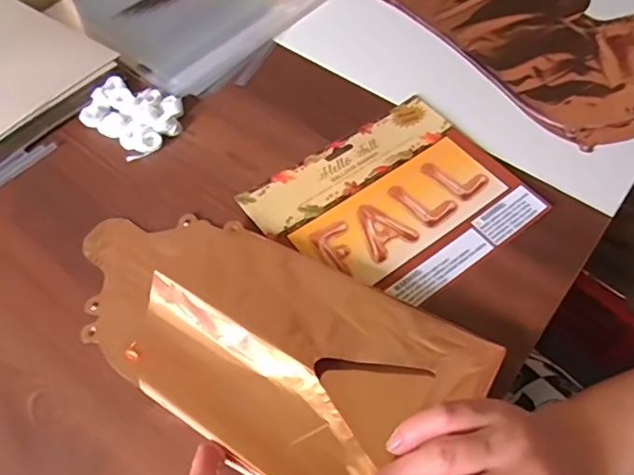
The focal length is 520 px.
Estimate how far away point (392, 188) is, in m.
0.41
